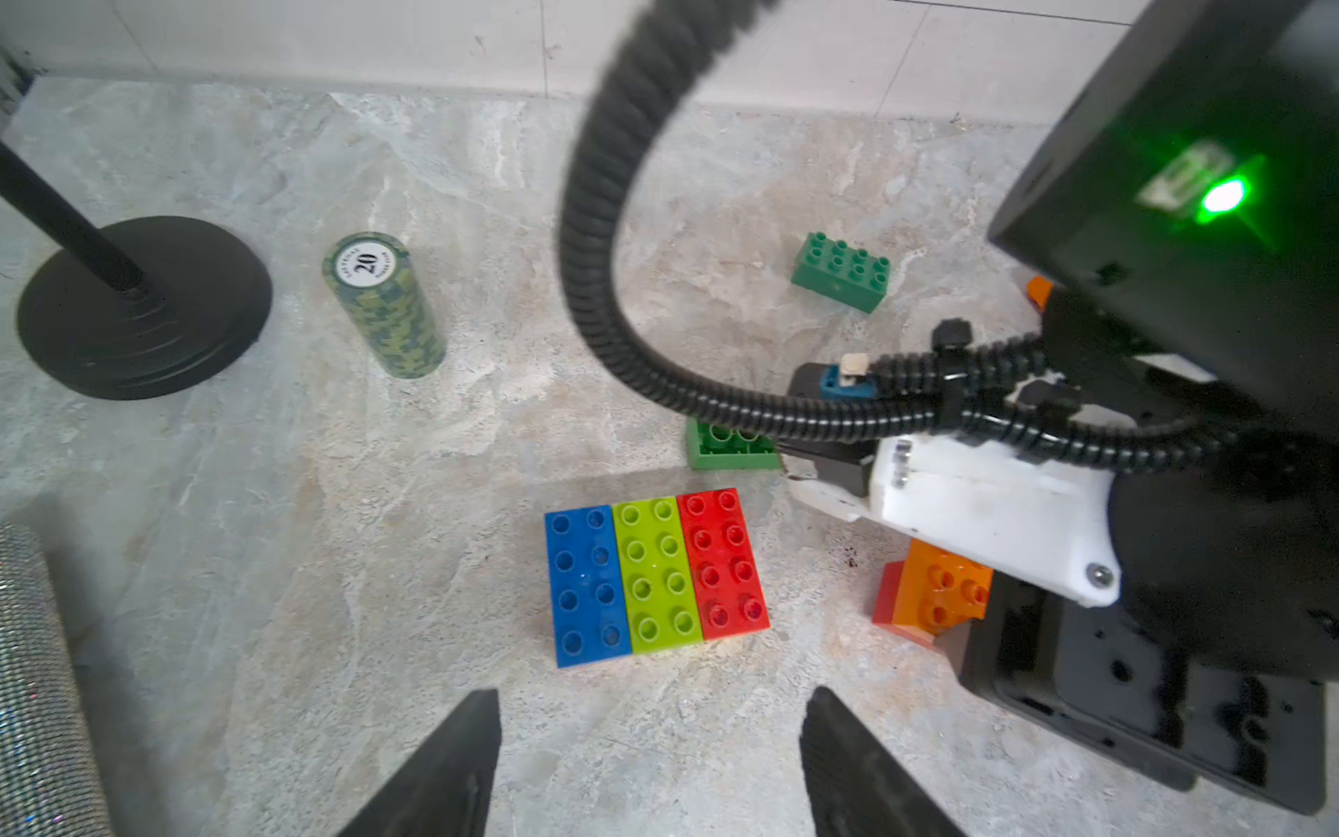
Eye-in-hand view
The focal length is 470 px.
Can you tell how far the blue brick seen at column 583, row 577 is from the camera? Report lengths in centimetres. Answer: approximately 20.2 centimetres
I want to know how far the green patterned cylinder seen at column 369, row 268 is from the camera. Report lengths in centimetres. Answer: approximately 22.2 centimetres
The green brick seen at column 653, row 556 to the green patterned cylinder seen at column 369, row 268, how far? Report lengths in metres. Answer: approximately 0.183 metres
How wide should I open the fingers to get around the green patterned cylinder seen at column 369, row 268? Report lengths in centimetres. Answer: approximately 3.6 centimetres
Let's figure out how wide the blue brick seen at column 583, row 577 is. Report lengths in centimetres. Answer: approximately 3.0 centimetres
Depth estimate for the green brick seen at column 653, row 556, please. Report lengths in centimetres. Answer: approximately 21.1 centimetres
